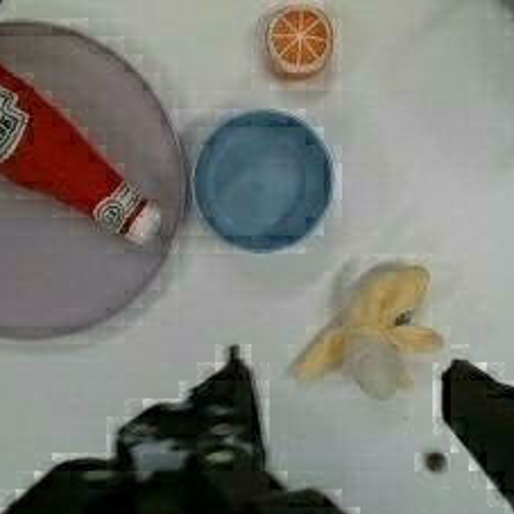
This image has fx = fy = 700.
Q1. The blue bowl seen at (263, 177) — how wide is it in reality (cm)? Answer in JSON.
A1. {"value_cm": 10.5}

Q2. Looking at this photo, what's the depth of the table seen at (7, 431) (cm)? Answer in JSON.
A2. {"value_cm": 56.4}

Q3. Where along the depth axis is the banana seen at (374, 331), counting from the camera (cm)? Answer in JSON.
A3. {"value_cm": 55.1}

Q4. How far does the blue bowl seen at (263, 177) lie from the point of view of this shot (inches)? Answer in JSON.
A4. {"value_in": 21.7}

